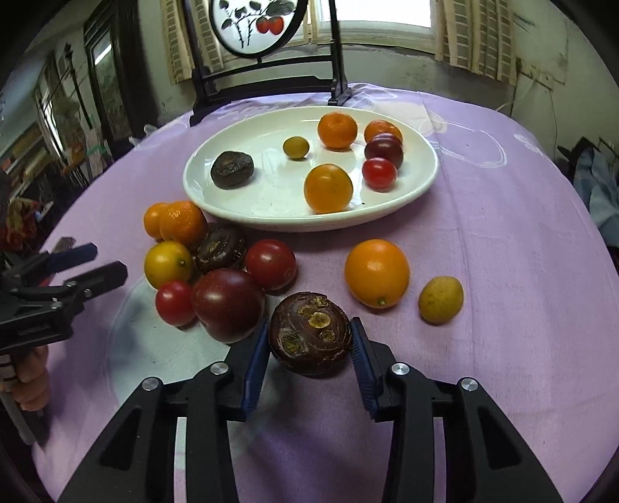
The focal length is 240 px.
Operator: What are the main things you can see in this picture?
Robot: Assorted fruit and tomatoes, a plate, a covered table, grippers, curtains
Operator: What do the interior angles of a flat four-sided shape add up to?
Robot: They add up to 360 degrees.
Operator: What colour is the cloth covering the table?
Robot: Light purple
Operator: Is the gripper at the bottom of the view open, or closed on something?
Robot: Closed on a dark brown round item
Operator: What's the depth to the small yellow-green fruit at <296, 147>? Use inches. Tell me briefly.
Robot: Maybe 9.1 inches.
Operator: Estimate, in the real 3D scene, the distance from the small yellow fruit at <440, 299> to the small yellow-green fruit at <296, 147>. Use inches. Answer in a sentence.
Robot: It comes to 8.0 inches.
